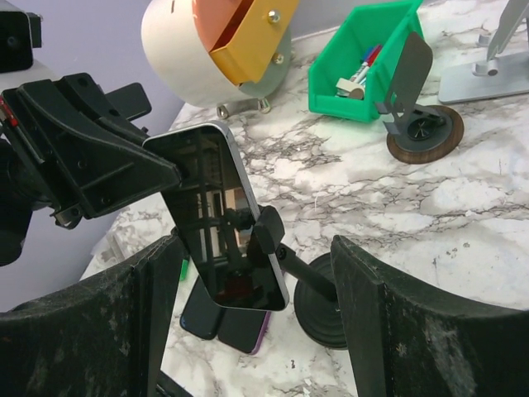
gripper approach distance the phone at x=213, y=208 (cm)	5.4
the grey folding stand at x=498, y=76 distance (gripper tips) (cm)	42.9
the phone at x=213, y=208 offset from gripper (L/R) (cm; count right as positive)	-2.9
